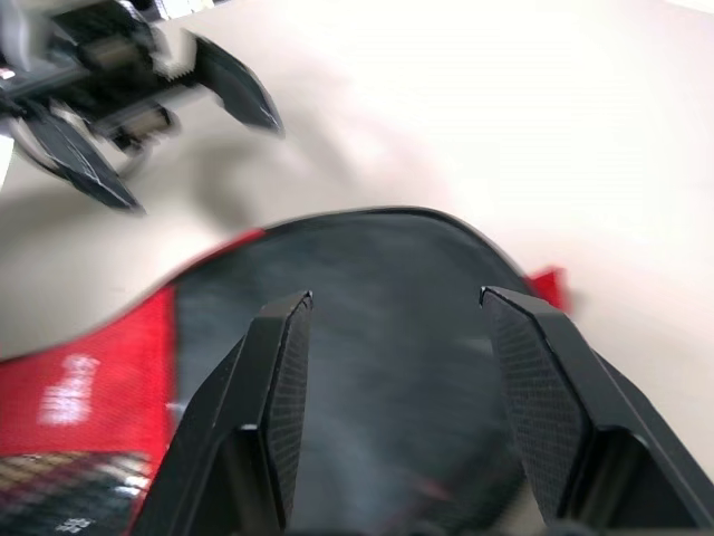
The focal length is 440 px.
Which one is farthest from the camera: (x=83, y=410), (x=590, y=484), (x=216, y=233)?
(x=216, y=233)

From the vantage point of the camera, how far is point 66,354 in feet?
0.665

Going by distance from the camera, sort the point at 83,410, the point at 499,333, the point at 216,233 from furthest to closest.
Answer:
the point at 216,233
the point at 83,410
the point at 499,333

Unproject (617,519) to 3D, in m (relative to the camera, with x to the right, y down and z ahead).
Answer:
(0.038, 0.036, 0.062)

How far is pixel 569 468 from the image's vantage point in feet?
0.213

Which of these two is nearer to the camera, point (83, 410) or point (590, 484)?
point (590, 484)

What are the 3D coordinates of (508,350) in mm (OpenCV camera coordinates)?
(33, 17, 92)

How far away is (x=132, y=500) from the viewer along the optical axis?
16.0cm

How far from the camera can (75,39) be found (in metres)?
0.203

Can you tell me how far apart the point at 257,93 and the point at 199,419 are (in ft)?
0.622

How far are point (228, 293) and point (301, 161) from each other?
0.117 meters

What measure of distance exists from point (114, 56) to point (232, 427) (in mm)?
223

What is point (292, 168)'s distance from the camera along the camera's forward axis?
0.940 feet

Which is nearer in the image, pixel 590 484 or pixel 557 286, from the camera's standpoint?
pixel 590 484

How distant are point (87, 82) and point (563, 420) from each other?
25.0cm

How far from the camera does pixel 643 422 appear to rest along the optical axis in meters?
0.061

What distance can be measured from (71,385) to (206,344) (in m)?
0.062

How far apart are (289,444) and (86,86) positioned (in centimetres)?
22.3

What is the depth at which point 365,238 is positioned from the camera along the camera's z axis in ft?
0.726

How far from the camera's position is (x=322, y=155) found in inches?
11.48

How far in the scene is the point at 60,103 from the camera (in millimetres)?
208

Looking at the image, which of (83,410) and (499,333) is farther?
(83,410)

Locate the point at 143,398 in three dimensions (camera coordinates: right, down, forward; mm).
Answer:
(-87, 53, 181)
